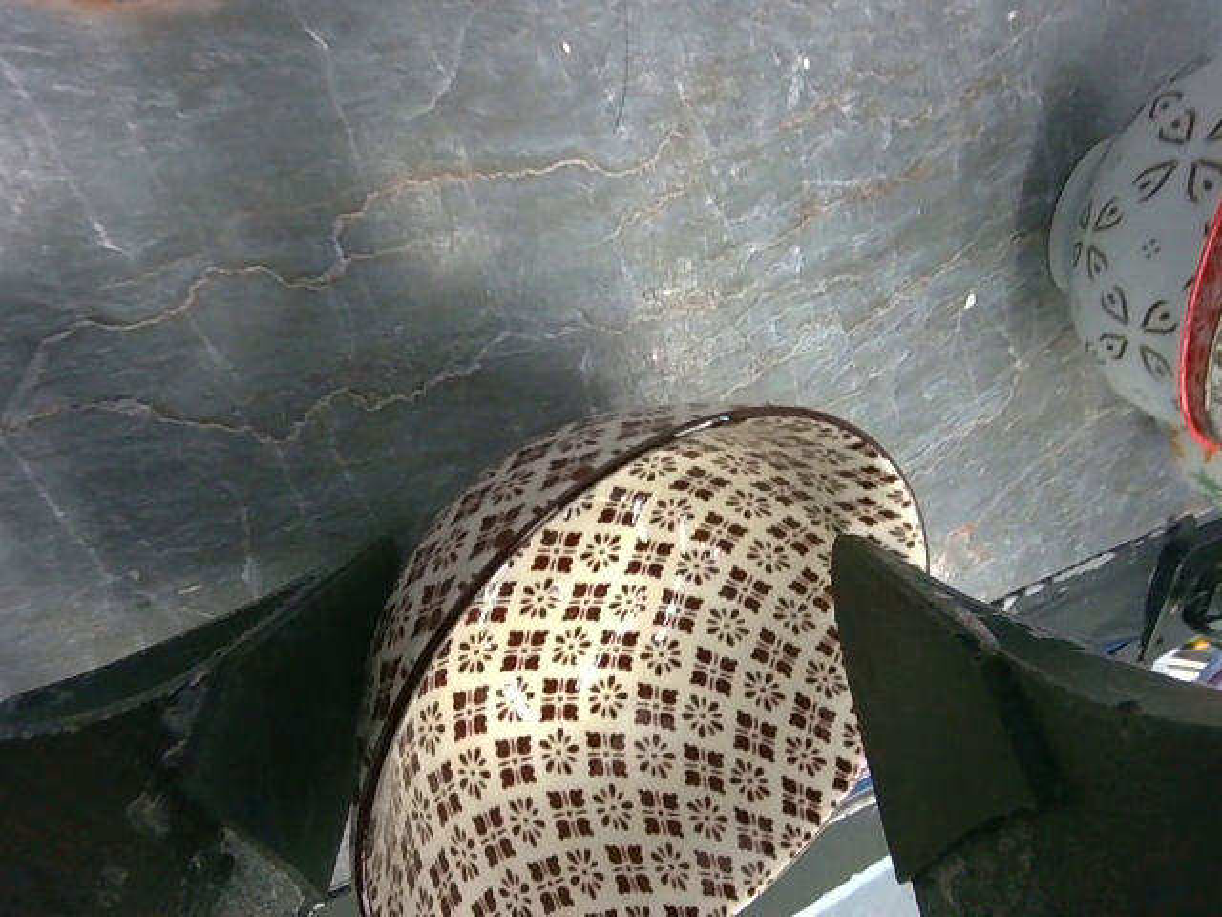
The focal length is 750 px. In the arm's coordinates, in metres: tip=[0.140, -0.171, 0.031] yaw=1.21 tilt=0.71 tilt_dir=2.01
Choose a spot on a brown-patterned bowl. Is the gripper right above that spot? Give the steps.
Brown-patterned bowl: pixel (631, 746)
Going straight down, the gripper lands at: (591, 537)
Gap right in the picture ≈ 0.004 m
Gap up in the picture ≈ -0.050 m
Picture right, in the arm's axes = (cos(yaw), sin(yaw)) = (cos(1.21), sin(1.21)) = (0.353, 0.936)
Picture up, in the arm's axes = (-sin(yaw), cos(yaw)) = (-0.936, 0.353)
Move = gap right × picture right + gap up × picture up = 0.004 × (0.353, 0.936) + (-0.050) × (-0.936, 0.353) = (0.048, -0.014) m
Goal = tip + move = (0.140, -0.171) + (0.048, -0.014) = (0.188, -0.185) m
Distance to move = √(0.048² + (-0.014)²) = 0.050 m
Lined up (within 0.02 m)? 0.050 ≥ 0.02, so no
